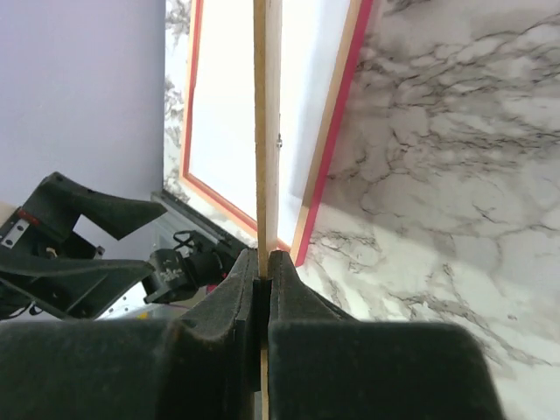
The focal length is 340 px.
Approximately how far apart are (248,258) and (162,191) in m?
0.734

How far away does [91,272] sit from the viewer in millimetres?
297

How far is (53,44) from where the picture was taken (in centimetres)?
59.9

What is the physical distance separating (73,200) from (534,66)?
449 millimetres

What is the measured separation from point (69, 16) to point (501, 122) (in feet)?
2.279

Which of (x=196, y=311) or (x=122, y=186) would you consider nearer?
(x=196, y=311)

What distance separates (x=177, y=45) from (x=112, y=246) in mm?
477

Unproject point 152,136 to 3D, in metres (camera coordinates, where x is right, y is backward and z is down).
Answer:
(-0.297, -0.783, -0.172)

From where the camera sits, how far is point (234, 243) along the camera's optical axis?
62.8 cm

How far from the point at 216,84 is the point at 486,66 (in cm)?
41.3

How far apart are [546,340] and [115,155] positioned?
0.780 m

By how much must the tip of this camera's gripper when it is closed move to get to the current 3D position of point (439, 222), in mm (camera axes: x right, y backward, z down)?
(169, -204, -8)

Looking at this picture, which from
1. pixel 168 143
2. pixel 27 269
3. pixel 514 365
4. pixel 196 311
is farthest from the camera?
pixel 168 143

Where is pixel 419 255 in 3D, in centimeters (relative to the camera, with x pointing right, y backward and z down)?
(15.1, -37.6, 4.7)

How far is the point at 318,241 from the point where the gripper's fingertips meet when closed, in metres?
0.335

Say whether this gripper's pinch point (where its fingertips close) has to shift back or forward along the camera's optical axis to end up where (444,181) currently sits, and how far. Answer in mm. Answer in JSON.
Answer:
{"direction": "forward", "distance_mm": 193}

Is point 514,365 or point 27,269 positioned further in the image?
point 514,365

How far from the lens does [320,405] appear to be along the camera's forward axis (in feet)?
0.094

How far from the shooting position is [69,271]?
0.286 metres

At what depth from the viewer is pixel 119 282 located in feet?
1.009

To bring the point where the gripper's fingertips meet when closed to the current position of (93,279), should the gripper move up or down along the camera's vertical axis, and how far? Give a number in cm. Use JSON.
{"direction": "down", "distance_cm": 4.0}

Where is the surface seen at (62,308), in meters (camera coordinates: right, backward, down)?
(-0.193, -0.298, 0.085)

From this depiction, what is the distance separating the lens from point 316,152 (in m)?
0.443

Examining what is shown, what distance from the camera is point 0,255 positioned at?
0.267 meters

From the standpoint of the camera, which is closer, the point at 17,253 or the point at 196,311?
the point at 196,311

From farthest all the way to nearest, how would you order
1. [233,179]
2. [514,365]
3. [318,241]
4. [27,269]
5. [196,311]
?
[233,179]
[318,241]
[514,365]
[27,269]
[196,311]

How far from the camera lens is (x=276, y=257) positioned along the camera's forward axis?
0.420ft
